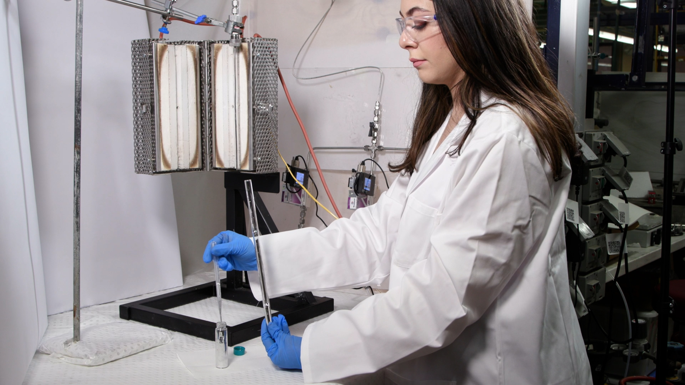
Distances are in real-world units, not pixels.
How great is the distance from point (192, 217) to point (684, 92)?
2.60 meters

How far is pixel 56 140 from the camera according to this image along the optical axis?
4.47 feet

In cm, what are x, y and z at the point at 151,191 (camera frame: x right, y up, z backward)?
(-56, 0, -157)

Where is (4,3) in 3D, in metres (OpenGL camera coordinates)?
(-0.72, 0.41, -1.15)

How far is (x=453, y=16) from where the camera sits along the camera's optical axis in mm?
968

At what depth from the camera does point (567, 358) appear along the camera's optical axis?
3.22 ft

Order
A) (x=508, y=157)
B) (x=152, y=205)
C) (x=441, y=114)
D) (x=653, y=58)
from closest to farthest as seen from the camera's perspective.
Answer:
(x=508, y=157) < (x=441, y=114) < (x=152, y=205) < (x=653, y=58)

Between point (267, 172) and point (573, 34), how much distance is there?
1.07m

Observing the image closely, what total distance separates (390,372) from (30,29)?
118 centimetres

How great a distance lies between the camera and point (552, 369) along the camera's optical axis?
3.15ft

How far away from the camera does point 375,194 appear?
1791mm

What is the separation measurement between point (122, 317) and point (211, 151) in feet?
1.57

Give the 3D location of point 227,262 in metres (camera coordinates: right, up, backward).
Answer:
(-0.25, -0.15, -1.17)

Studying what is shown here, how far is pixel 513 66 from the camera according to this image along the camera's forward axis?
3.23 feet

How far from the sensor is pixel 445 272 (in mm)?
868

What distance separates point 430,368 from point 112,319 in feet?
2.67

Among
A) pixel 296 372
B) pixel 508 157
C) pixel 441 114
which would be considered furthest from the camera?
pixel 441 114

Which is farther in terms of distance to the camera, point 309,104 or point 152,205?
point 309,104

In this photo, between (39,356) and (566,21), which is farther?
(566,21)

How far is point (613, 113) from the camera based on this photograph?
10.2 feet

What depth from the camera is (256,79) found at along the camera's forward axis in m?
1.38

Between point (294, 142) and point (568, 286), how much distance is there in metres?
1.13
